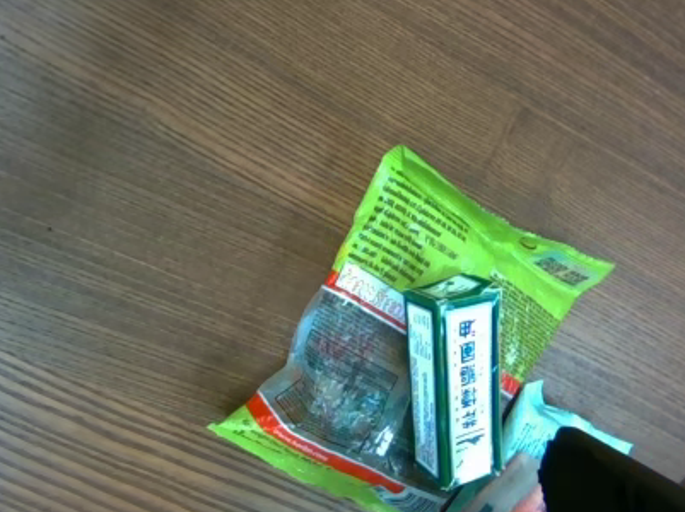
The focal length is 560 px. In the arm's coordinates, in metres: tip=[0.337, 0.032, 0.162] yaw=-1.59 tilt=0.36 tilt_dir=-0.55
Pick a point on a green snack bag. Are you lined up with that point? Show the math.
Green snack bag: at (325, 422)
Where the gripper would land: (199, 280)
Offset right in the picture ≈ 0.054 m
Offset up in the picture ≈ -0.061 m
Picture right, in the arm's axes = (cos(yaw), sin(yaw)) = (cos(-1.59), sin(-1.59)) = (-0.019, -1.000)
Picture up, in the arm's axes = (-sin(yaw), cos(yaw)) = (1.000, -0.019)
Move = offset right * picture right + offset up * picture up = 0.054 * (-0.019, -1.000) + (-0.061) * (1.000, -0.019) = (-0.062, -0.053) m
Goal = tip + move = (0.337, 0.032) + (-0.062, -0.053) = (0.275, -0.021) m
Length of the move = sqrt((-0.062)^2 + (-0.053)^2) = 0.082 m
Lined up (within 0.02 m)? 0.082 >= 0.02, so no
